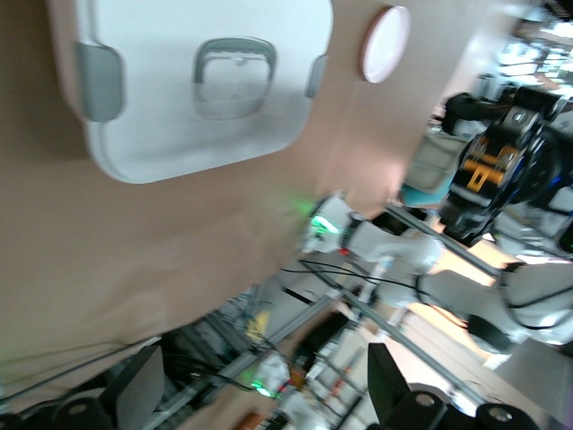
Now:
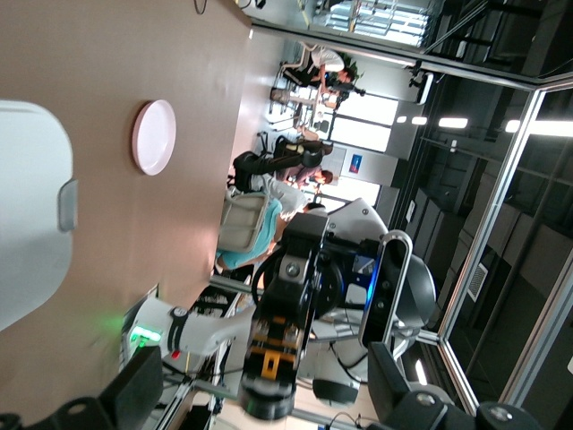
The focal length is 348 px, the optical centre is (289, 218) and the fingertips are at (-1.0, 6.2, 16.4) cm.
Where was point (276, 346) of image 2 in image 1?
[489, 162]
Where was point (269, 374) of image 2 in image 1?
[474, 187]
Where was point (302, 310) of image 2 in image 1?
[519, 148]
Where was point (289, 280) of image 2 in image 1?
[512, 127]
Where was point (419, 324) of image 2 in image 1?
out of view
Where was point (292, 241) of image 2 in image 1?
[525, 97]
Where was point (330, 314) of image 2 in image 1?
[525, 213]
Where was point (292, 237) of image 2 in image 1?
[526, 94]
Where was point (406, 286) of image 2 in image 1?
out of view
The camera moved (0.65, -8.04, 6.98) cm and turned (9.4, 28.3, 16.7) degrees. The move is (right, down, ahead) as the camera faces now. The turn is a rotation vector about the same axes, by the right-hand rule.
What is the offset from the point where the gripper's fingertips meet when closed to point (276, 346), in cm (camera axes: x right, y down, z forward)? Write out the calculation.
In image 1: (489, 162)
Lens distortion: small
Corrected for the turn = (489, 162) rotated by (-9.4, -28.3, -16.7) degrees = (286, 199)
Parallax in y = 199 - 346 = -147 px
Pixels from centre = 199 - 218 = -19 px
Depth = (focal length * move down - pixels from centre * move ahead) / parallax = (348 * (-8.04) - (-19) * 6.98) / (-147) = (-2797.92 - (-132.62)) / (-147) = -2665.3 / (-147) = 18.1 cm
Right of the camera = (x - centre x) * depth / focal length = (276 - 289) * 18.1 / 348 = -0.7 cm
Down from the camera = (y - centre y) * depth / focal length = (346 - 218) * 18.1 / 348 = 6.7 cm
From the fingertips = (right, down, depth) - fingertips = (-0.7, 6.7, 18.1) - (-1.0, 6.2, 16.4) = (0.3, 0.5, 1.7) cm
Between the fingers? no
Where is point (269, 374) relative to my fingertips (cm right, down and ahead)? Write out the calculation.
In image 1: (474, 187)
Lens distortion: small
Corrected for the turn = (474, 187) rotated by (-9.4, -28.3, -16.7) degrees = (282, 223)
Parallax in y = 223 - 374 = -151 px
Pixels from centre = 223 - 218 = 5 px
Depth = (focal length * move down - pixels from centre * move ahead) / parallax = (348 * (-8.04) - 5 * 6.98) / (-151) = (-2797.92 - 34.9) / (-151) = -2832.82 / (-151) = 18.8 cm
Right of the camera = (x - centre x) * depth / focal length = (269 - 289) * 18.8 / 348 = -1.1 cm
Down from the camera = (y - centre y) * depth / focal length = (374 - 218) * 18.8 / 348 = 8.4 cm
From the fingertips = (right, down, depth) - fingertips = (-1.1, 8.4, 18.8) - (-1.0, 6.2, 16.4) = (-0.1, 2.2, 2.4) cm
Between the fingers? no
